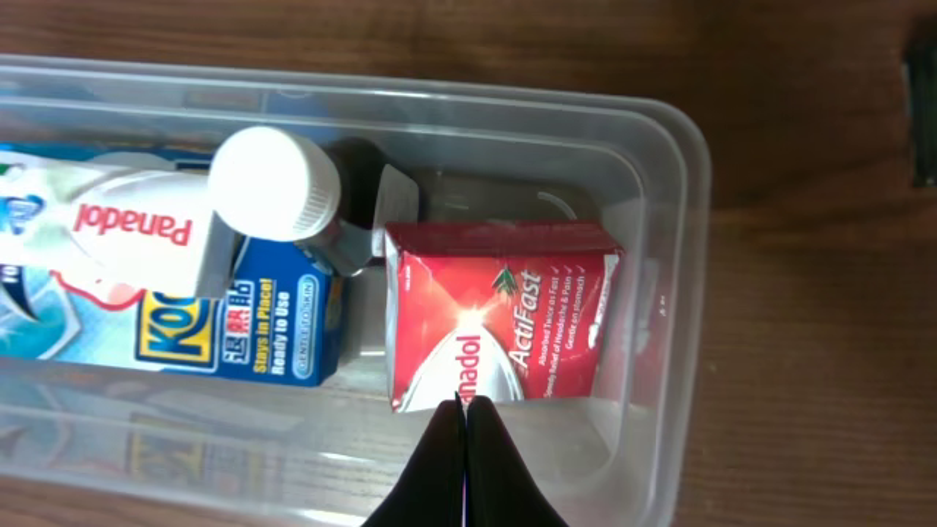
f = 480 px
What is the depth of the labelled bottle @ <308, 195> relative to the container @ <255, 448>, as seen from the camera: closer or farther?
closer
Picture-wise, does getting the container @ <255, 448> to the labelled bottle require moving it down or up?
up
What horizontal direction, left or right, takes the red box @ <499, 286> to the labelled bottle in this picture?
left
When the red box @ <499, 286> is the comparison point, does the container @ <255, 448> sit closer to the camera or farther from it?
farther
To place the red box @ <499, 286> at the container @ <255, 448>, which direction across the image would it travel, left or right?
left
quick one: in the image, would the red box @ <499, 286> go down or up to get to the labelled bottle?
up
